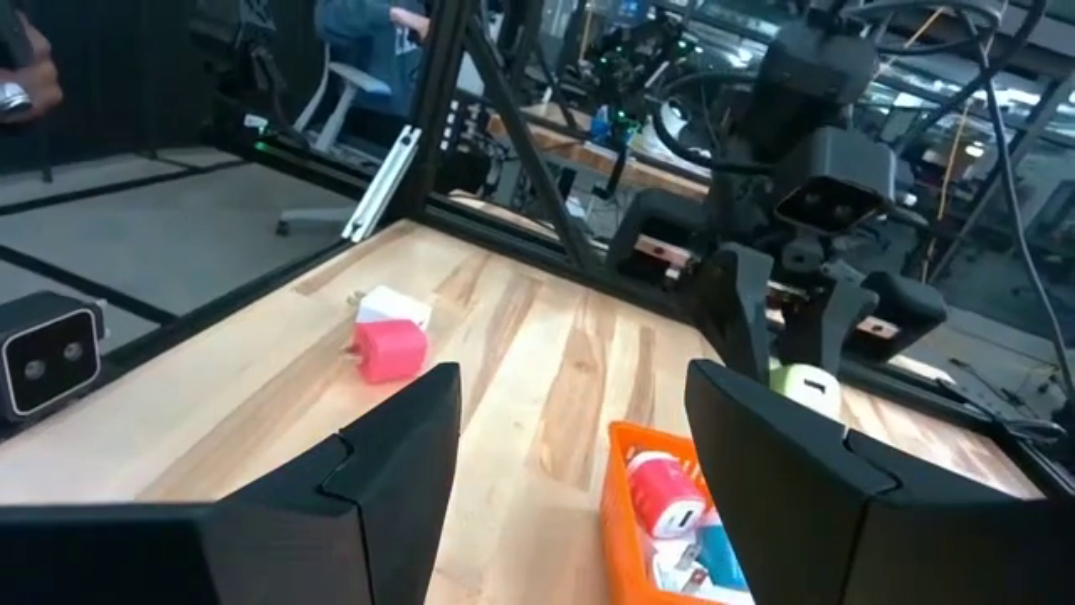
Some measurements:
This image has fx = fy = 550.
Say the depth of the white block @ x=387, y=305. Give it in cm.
about 42.3 centimetres
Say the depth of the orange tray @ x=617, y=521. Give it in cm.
about 27.2 centimetres
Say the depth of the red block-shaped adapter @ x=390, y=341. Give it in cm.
about 36.8 centimetres
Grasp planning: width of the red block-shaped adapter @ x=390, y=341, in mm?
about 46 millimetres
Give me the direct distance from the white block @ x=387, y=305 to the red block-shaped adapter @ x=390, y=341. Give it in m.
about 0.062 metres
